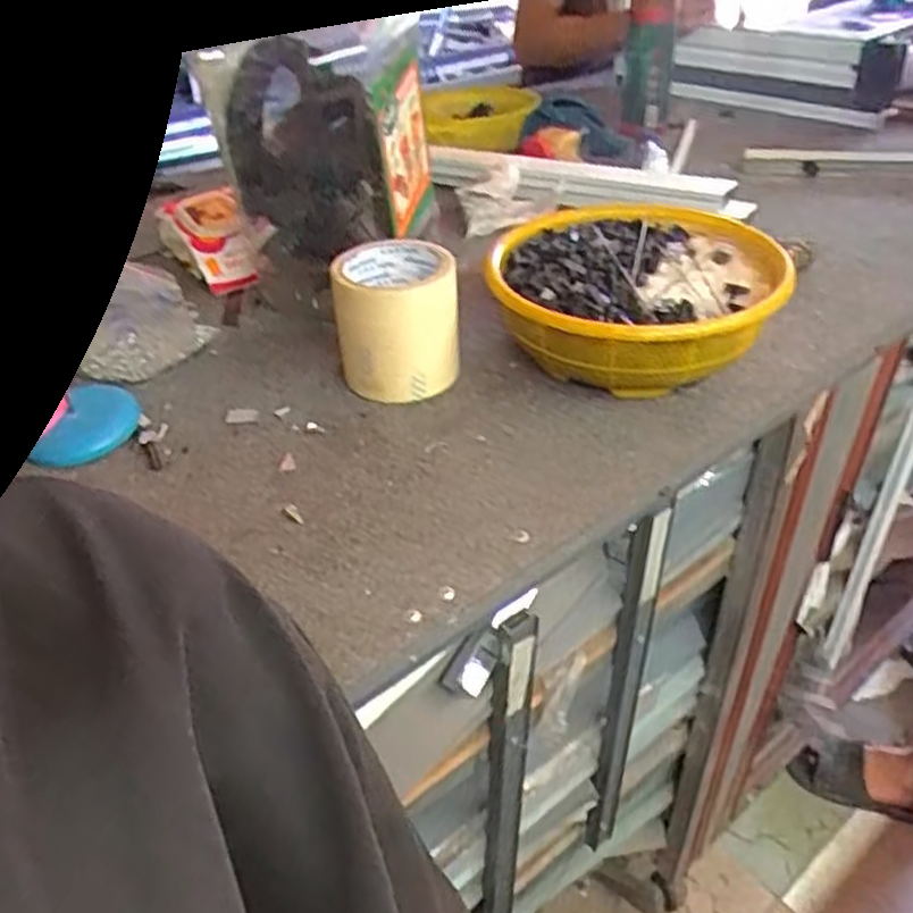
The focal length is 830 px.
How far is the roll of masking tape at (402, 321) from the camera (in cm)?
64.5
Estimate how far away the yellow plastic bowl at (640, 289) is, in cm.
66.9
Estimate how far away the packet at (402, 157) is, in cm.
71.4
